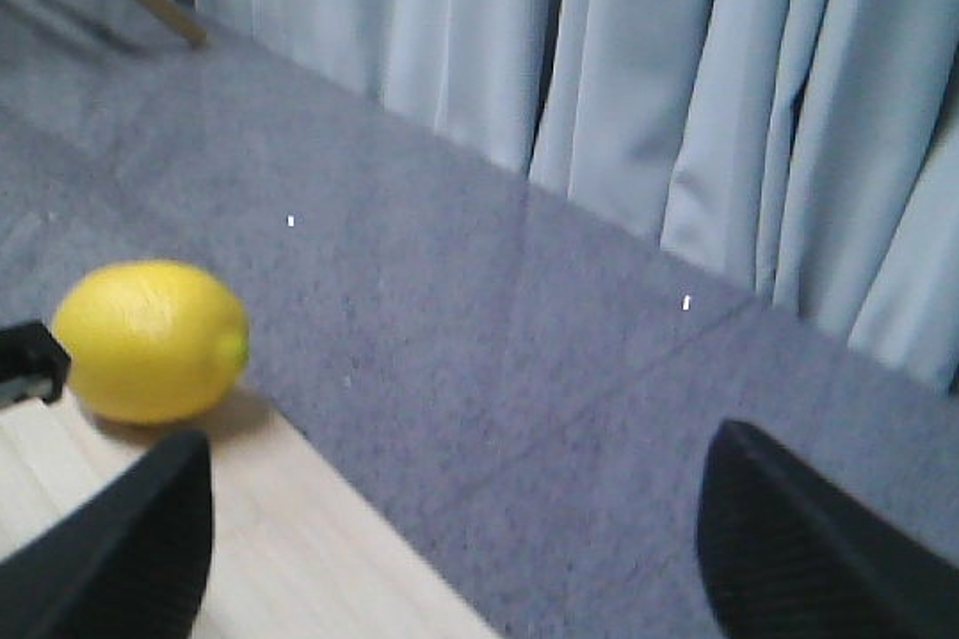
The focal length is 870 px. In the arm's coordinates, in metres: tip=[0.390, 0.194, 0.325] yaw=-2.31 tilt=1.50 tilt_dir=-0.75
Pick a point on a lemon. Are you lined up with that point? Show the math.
Lemon: at (152, 331)
Where the gripper would land, going straight down: below the picture
Error right in the picture ≈ -0.111 m
Error up in the picture ≈ 0.207 m
Picture right, in the arm's axes = (cos(yaw), sin(yaw)) = (cos(-2.31), sin(-2.31)) = (-0.674, -0.739)
Picture up, in the arm's axes = (-sin(yaw), cos(yaw)) = (0.739, -0.674)
Move = error right × picture right + error up × picture up = -0.111 × (-0.674, -0.739) + 0.207 × (0.739, -0.674) = (0.228, -0.057) m
Goal = tip + move = (0.390, 0.194) + (0.228, -0.057) = (0.618, 0.137) m
Distance to move = √(0.228² + (-0.057)²) = 0.235 m
Lined up (within 0.02 m)? 0.235 ≥ 0.02, so no
